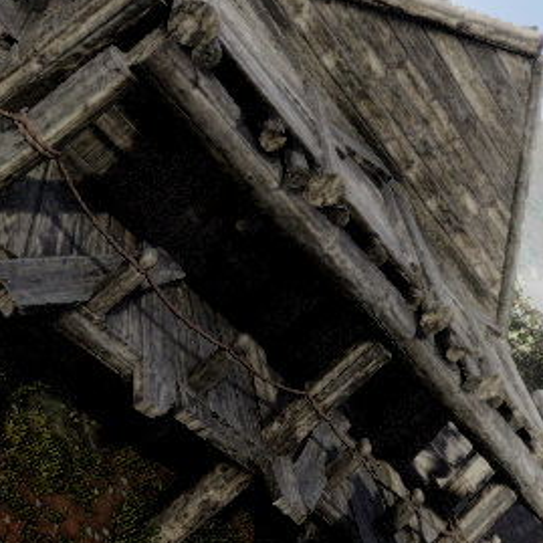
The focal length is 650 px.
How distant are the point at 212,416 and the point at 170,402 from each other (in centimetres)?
86

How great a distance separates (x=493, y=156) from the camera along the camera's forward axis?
9.88m

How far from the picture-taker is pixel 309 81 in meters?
8.18

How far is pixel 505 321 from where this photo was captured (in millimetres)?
11793

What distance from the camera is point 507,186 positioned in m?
10.3

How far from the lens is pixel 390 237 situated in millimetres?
7808

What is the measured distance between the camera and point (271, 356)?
10.5 m

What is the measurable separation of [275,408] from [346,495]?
179 cm

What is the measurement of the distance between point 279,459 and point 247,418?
0.59 meters

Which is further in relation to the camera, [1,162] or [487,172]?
[487,172]

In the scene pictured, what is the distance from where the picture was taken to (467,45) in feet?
28.7

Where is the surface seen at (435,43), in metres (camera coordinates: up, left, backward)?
(3.23, -2.32, -8.65)

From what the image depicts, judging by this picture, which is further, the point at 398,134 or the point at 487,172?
the point at 487,172

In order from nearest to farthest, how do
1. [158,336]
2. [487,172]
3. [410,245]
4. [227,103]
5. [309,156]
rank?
[227,103]
[309,156]
[158,336]
[410,245]
[487,172]

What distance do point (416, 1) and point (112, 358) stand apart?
5.85m

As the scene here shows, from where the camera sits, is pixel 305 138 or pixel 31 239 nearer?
pixel 31 239

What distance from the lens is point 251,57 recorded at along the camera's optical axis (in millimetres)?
6372

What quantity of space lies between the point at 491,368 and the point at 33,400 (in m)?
5.99

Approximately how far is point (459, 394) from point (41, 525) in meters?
5.19

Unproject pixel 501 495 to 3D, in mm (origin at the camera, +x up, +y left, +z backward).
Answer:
(-3256, -3481, -10441)

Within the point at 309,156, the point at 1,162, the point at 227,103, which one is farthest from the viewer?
the point at 309,156

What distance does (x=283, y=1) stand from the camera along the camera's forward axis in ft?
25.9

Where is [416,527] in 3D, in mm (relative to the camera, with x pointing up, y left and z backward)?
(-4018, -2377, -11379)
